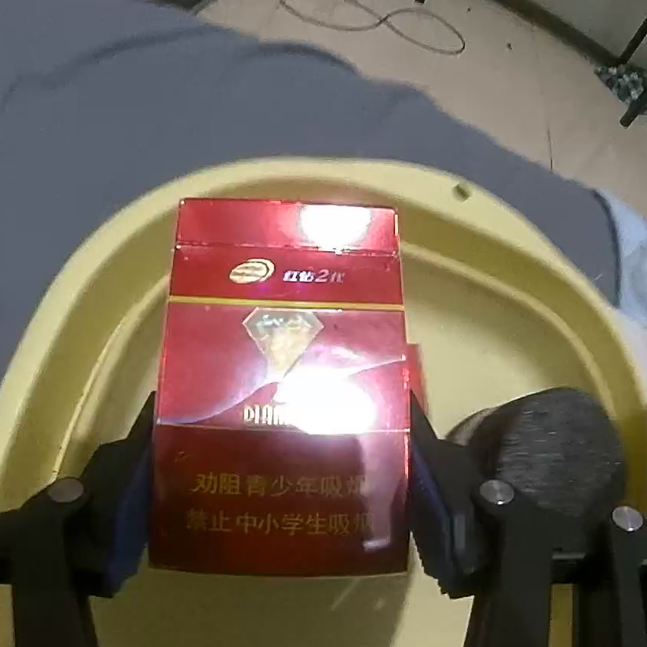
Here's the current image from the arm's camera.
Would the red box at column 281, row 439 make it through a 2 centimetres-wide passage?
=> no
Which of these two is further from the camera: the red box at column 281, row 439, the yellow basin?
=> the yellow basin
